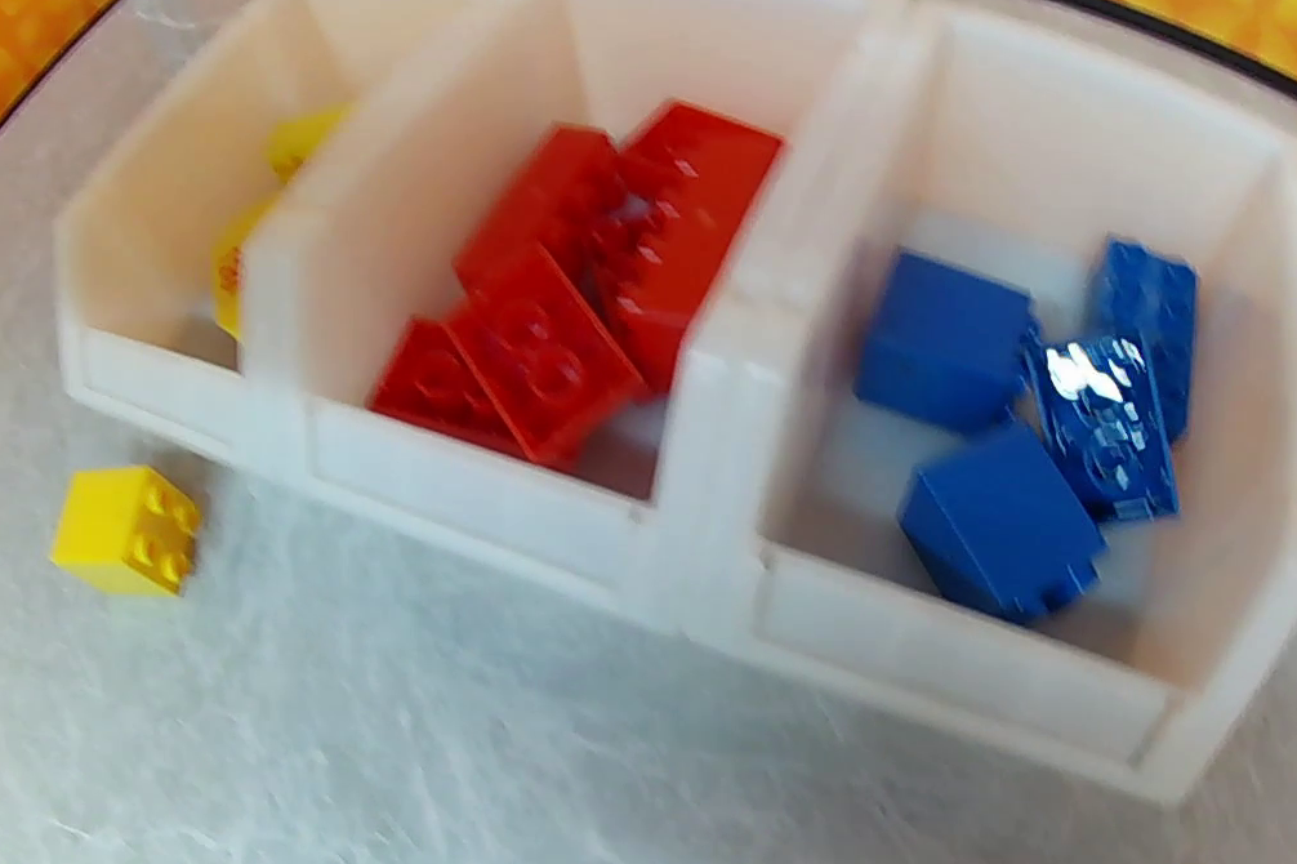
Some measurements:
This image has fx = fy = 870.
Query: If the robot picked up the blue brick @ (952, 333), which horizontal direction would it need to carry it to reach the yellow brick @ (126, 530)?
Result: left
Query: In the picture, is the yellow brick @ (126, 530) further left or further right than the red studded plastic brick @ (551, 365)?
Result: left
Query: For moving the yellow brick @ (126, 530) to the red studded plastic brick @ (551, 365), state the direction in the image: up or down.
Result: up
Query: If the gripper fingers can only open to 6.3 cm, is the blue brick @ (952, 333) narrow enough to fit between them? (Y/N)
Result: Y
